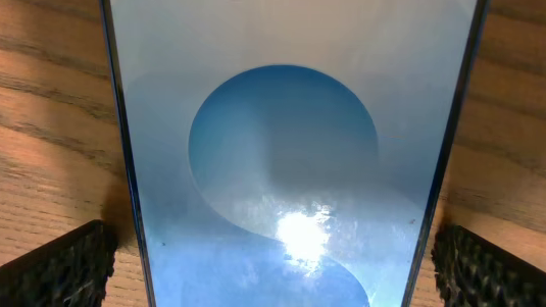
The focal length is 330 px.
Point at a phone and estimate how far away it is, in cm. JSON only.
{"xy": [291, 43], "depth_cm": 6.7}
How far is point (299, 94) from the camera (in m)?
0.07
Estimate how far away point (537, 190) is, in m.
0.09
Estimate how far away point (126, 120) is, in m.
0.07
